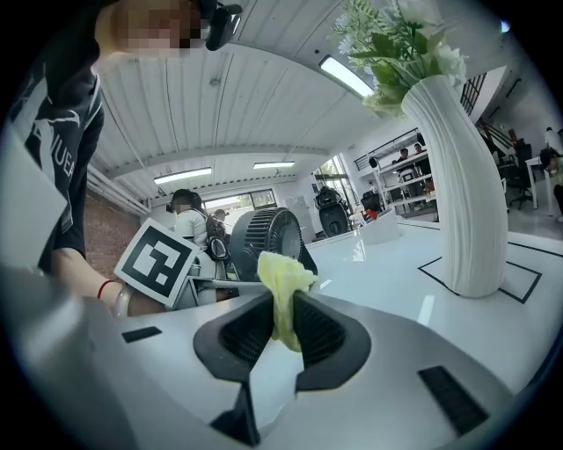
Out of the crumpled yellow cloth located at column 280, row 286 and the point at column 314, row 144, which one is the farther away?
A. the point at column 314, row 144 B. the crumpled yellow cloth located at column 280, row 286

A

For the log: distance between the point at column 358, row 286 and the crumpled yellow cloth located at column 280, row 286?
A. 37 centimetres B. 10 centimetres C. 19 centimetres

C

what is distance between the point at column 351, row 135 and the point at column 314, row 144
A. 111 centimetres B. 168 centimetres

A

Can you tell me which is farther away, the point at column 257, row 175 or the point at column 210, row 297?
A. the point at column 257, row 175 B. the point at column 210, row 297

A

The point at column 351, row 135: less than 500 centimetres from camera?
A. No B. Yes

B

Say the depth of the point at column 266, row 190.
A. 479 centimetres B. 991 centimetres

A

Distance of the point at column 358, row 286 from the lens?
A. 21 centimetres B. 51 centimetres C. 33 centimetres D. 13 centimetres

A

